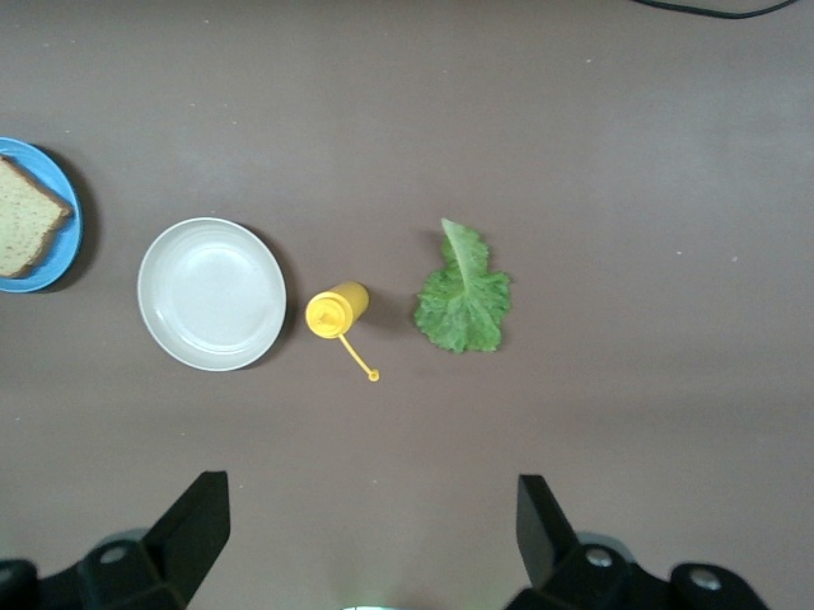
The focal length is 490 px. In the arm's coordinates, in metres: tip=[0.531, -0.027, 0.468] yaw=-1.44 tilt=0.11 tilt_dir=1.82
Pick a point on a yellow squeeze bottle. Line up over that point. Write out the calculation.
Yellow squeeze bottle: pixel (332, 311)
Where the gripper would land: (436, 308)
Error right in the picture ≈ -0.097 m
Error up in the picture ≈ 0.014 m
Picture right, in the arm's axes = (cos(yaw), sin(yaw)) = (cos(-1.44), sin(-1.44)) = (0.130, -0.991)
Picture up, in the arm's axes = (-sin(yaw), cos(yaw)) = (0.991, 0.130)
Move = error right * picture right + error up * picture up = -0.097 * (0.130, -0.991) + 0.014 * (0.991, 0.130) = (0.001, 0.098) m
Goal = tip + move = (0.531, -0.027) + (0.001, 0.098) = (0.532, 0.071) m
Length of the move = sqrt(0.001^2 + 0.098^2) = 0.098 m
Already lined up (within 0.02 m)? 0.098 >= 0.02, so no
